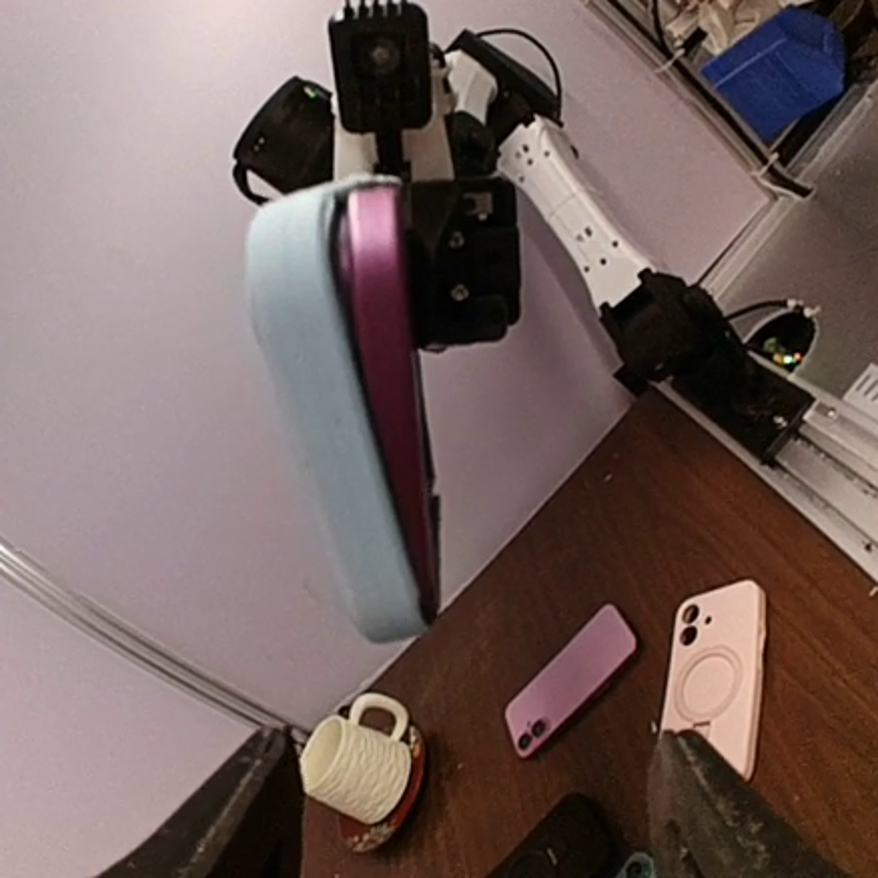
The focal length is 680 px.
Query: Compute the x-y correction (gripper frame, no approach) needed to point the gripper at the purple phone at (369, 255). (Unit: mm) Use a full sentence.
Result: The in-plane displacement from the gripper axis to the purple phone at (369, 255) amounts to 15 mm left and 70 mm up.
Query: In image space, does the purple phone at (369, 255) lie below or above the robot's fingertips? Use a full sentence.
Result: In the 2D image, the purple phone at (369, 255) is above the robot's fingertips.
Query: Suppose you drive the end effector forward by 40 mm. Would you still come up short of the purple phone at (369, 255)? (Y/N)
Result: N
